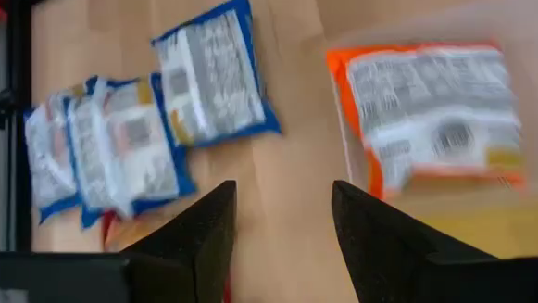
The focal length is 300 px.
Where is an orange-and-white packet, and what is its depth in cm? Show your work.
Position in the image: (433, 117)
Endpoints: (349, 125), (515, 106)
Size in the image = √((515 - 349)² + (125 - 106)²) = 167 px
Physical size ≈ 11.4 cm
Distance from the camera = focal length × physical size / size in the image = 300 × 11.4 / 167 = 20.5 cm
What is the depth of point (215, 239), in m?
0.072
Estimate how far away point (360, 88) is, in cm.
20.4
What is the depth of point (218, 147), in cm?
30.4
